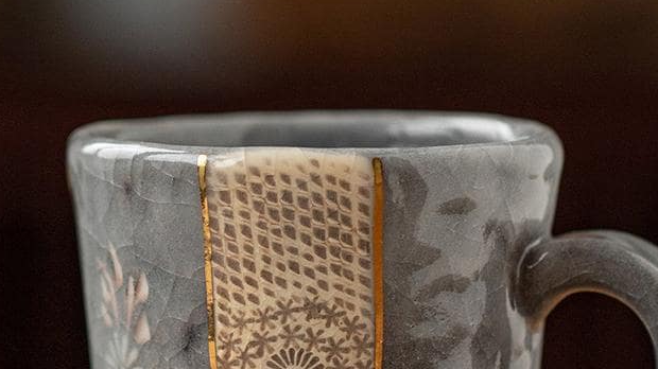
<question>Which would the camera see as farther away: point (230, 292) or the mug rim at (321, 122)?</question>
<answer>Depth comparison of point (230, 292) and the mug rim at (321, 122): the farther is the mug rim at (321, 122).</answer>
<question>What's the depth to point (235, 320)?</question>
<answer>Point (235, 320) has a depth from the camera of 424 mm.</answer>
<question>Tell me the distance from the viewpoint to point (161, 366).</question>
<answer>Along the camera's viewing axis, point (161, 366) is 432 mm out.</answer>
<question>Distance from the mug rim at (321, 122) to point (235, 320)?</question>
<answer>Measured point to point, point (235, 320) and the mug rim at (321, 122) are 78 mm apart.</answer>
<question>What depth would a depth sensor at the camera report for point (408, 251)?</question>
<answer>Measured from the camera, point (408, 251) is 422 mm away.</answer>
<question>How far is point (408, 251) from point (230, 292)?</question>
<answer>Point (408, 251) and point (230, 292) sit about 30 mm from each other.</answer>
